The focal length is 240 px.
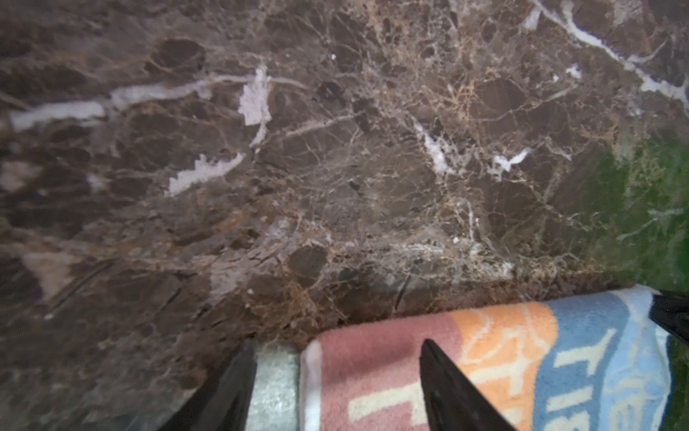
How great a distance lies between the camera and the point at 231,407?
77 mm

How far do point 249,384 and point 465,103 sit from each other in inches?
5.95

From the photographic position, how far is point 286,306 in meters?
0.102

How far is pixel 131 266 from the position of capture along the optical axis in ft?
0.280

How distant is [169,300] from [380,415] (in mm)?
98

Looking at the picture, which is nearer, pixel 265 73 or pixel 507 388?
pixel 265 73

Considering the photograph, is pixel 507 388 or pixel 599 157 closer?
pixel 507 388

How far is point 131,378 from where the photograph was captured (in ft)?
0.286

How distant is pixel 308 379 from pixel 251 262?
0.162ft

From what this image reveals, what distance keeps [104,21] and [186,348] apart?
0.110 meters

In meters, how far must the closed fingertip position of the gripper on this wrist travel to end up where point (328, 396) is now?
0.017

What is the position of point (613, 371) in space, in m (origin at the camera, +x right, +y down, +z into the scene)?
(0.180, 0.094, 0.156)

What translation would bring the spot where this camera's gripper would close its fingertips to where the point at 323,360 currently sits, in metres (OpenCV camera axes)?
(-0.004, 0.003, 0.002)

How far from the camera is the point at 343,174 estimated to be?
10.6 cm

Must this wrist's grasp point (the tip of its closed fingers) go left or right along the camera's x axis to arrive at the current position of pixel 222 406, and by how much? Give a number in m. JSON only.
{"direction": "left", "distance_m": 0.031}

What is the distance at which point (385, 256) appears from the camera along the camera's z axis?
0.114 m

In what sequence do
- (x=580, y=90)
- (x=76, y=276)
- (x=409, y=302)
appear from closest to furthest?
(x=76, y=276) < (x=409, y=302) < (x=580, y=90)

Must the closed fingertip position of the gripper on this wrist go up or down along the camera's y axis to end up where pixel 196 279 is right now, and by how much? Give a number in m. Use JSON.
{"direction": "up", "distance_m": 0.028}

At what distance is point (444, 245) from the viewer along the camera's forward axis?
12.4 centimetres

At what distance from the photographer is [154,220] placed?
8.7cm

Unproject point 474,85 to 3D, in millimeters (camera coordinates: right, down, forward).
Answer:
(71, -62, 123)

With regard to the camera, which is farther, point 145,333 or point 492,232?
point 492,232

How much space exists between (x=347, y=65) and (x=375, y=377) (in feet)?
0.408

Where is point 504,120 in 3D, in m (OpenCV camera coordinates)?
(0.091, -0.048, 0.130)

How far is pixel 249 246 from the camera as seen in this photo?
96 mm

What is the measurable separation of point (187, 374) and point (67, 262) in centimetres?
5.5

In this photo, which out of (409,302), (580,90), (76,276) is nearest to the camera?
(76,276)
